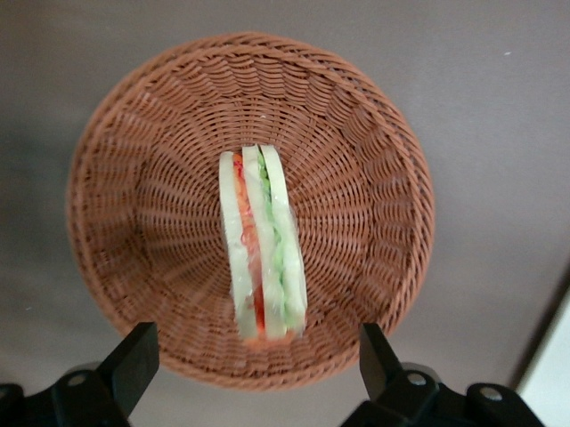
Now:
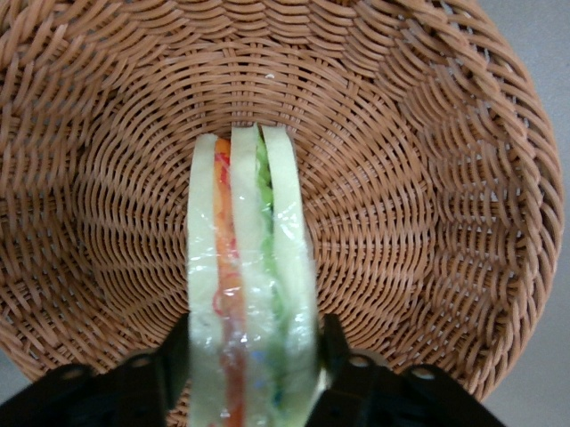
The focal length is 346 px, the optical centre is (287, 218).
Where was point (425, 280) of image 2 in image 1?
[369, 244]
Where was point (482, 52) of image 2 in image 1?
[375, 101]
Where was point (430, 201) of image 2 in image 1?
[367, 190]
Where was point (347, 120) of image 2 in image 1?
[310, 141]
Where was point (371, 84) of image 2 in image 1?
[324, 119]
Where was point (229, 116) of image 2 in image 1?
[238, 140]
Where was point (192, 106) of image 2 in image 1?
[216, 135]
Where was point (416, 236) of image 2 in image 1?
[359, 213]
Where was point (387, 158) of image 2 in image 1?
[336, 163]
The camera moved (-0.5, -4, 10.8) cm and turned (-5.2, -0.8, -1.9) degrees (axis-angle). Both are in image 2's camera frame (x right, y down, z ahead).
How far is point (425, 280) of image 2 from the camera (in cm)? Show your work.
In image 1: (369, 244)
Lens distortion: small
With the camera's turn undone = (369, 244) rotated by (5.2, 0.8, 1.9) degrees = (373, 215)
Disparity in y = 215 - 280 = -65 px
Pixels from centre = 215 - 218 = -3 px
Depth = (focal length * move down - pixels from centre * move ahead) / disparity = (346 * (-4) - (-3) * 10.8) / (-65) = (-1384 - (-32.4)) / (-65) = -1351.6 / (-65) = 20.8 cm
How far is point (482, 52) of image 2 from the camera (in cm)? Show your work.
In image 1: (375, 101)
Lens distortion: small
With the camera's turn undone = (375, 101) rotated by (5.2, 0.8, 1.9) degrees = (388, 68)
Disparity in x = 388 - 482 = -94 px
Pixels from centre = 388 - 287 = 101 px
Depth = (focal length * move right - pixels from centre * move ahead) / disparity = (346 * (-0.5) - 101 * 10.8) / (-94) = (-173 - 1090.8) / (-94) = -1263.8 / (-94) = 13.4 cm
